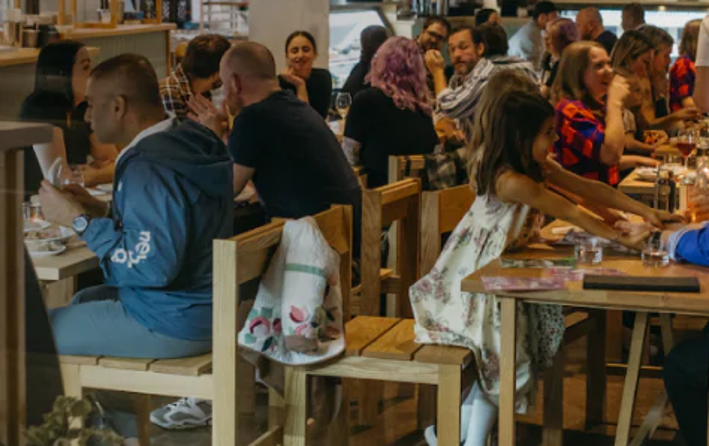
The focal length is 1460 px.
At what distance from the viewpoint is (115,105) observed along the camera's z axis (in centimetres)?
374

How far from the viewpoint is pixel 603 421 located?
15.7 ft

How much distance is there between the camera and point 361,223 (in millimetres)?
4836

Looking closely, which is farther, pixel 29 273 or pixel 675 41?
pixel 675 41

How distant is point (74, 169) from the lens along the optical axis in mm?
3168

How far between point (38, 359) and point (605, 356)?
295cm

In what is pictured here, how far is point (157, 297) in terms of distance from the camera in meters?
3.69

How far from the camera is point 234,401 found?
11.9 ft

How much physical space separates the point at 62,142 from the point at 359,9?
5734 millimetres

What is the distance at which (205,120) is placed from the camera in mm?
5083

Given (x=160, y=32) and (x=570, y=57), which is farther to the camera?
(x=160, y=32)

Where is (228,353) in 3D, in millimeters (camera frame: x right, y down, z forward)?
(-311, 322, 3588)

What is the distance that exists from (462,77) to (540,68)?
165cm

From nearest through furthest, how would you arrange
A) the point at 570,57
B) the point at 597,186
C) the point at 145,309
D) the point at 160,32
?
the point at 145,309 → the point at 597,186 → the point at 570,57 → the point at 160,32

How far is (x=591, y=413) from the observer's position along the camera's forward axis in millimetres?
4737

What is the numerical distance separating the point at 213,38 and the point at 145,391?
6.88 ft

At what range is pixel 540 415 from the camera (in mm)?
4785

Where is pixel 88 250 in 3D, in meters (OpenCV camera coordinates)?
(-0.67, 0.07, 3.67)

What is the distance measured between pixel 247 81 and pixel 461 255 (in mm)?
1100

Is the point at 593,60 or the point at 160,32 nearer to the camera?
the point at 593,60

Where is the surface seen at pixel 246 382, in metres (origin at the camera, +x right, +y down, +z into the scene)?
(-0.33, 0.48, 4.42)

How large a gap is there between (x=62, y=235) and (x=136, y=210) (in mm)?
353

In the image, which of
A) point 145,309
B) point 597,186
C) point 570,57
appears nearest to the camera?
point 145,309
